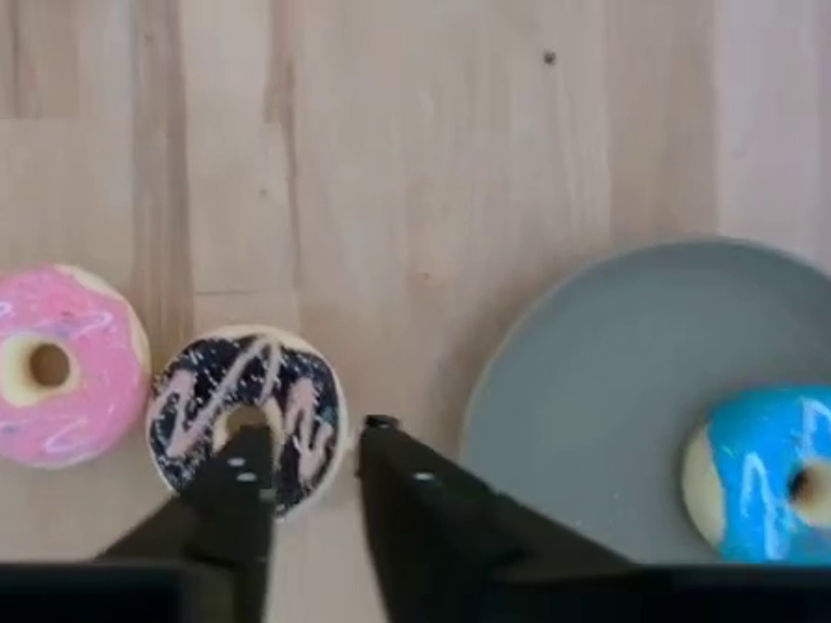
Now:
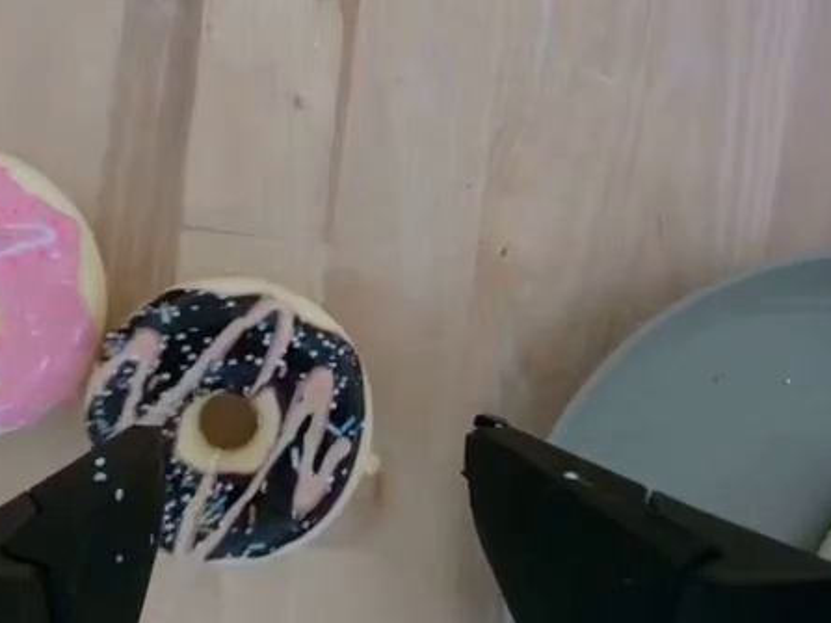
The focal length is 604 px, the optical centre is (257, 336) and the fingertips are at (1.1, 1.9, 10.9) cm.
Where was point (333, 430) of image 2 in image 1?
[319, 419]
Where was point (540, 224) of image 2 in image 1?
[448, 249]
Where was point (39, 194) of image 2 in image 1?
[97, 289]
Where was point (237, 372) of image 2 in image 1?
[247, 390]
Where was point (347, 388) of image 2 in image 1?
[324, 389]
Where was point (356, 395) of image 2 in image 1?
[330, 393]
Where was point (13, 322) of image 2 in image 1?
[92, 378]
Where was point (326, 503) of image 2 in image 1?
[322, 471]
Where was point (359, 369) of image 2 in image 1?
[331, 374]
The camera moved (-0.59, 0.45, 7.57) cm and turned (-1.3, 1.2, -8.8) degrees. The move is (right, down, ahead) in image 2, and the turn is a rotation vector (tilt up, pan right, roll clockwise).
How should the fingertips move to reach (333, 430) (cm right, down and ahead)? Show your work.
In image 1: (319, 419)
Lens distortion: small
Corrected for the turn = (319, 419) rotated by (1.3, -1.2, 8.8) degrees = (294, 412)
Disparity in x = 294 − 333 = -39 px
Pixels from centre = 294 − 257 = 37 px
Depth = (focal length × move right − pixels from centre × move ahead) ÷ disparity = (604 × (-0.59) − 37 × 7.57) ÷ (-39) = (-356.36 − 280.09) ÷ (-39) = -636.45 ÷ (-39) = 16.3 cm
Right of the camera = (x − centre x) × depth ÷ focal length = (333 − 257) × 16.3 ÷ 604 = 2.1 cm
Down from the camera = (y − centre y) × depth ÷ focal length = (430 − 336) × 16.3 ÷ 604 = 2.5 cm
From the fingertips = (right, down, depth) − fingertips = (2.1, 2.5, 16.3) − (1.1, 1.9, 10.9) = (1.0, 0.6, 5.4) cm
Is that point where the fingertips would close? no
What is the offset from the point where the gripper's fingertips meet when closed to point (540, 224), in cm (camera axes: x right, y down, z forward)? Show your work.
In image 1: (448, 249)
Lens distortion: small
Corrected for the turn = (448, 249) rotated by (1.3, -1.2, 8.8) degrees = (447, 265)
Disparity in x = 447 − 540 = -93 px
Pixels from centre = 447 − 257 = 190 px
Depth = (focal length × move right − pixels from centre × move ahead) ÷ disparity = (604 × (-0.59) − 190 × 7.57) ÷ (-93) = (-356.36 − 1438.3) ÷ (-93) = -1794.66 ÷ (-93) = 19.3 cm
Right of the camera = (x − centre x) × depth ÷ focal length = (540 − 257) × 19.3 ÷ 604 = 9.0 cm
Down from the camera = (y − centre y) × depth ÷ focal length = (224 − 336) × 19.3 ÷ 604 = -3.6 cm
From the fingertips = (right, down, depth) − fingertips = (9.0, -3.6, 19.3) − (1.1, 1.9, 10.9) = (7.9, -5.5, 8.4) cm
Is that point where the fingertips would close? no
